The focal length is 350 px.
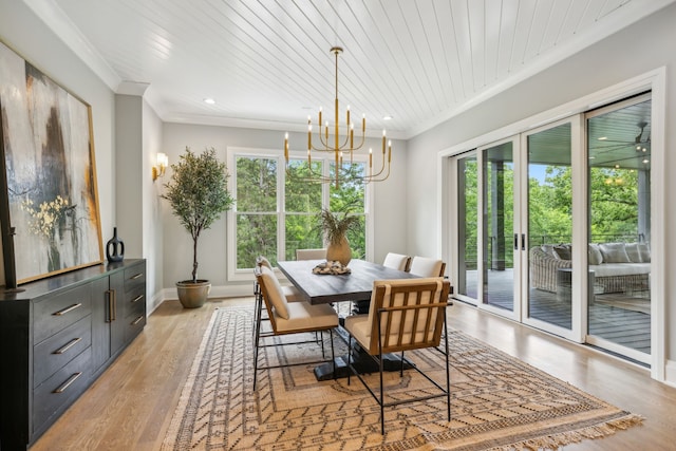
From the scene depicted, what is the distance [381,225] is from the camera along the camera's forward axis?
6.43 meters

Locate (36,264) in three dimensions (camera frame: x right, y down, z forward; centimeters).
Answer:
(-203, 26, 237)

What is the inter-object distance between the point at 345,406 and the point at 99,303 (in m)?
2.03

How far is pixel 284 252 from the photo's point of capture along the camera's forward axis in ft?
19.3

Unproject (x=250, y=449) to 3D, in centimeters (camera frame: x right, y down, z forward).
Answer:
(-45, 116, 182)

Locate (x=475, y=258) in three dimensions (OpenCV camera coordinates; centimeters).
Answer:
(192, 46, 491)

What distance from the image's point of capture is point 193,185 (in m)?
4.71

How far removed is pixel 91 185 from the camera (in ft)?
11.0

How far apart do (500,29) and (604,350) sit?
2967 mm

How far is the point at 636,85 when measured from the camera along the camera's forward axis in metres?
2.73

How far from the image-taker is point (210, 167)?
4.84m

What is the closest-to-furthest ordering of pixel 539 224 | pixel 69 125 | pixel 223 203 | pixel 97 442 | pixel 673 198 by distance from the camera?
pixel 97 442 → pixel 673 198 → pixel 69 125 → pixel 539 224 → pixel 223 203

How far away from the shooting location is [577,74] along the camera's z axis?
10.6 ft

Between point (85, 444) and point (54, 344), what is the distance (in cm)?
59

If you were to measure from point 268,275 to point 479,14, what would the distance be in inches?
102

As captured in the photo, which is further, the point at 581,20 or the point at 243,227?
the point at 243,227

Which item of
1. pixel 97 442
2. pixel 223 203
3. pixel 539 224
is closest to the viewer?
pixel 97 442

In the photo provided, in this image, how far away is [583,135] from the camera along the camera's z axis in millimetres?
3342

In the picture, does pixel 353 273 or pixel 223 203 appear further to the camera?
pixel 223 203

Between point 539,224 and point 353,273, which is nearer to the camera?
point 353,273

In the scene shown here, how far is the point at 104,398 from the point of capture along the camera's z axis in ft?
7.83

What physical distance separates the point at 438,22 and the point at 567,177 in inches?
78.7

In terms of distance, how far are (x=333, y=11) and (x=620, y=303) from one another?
11.4 feet
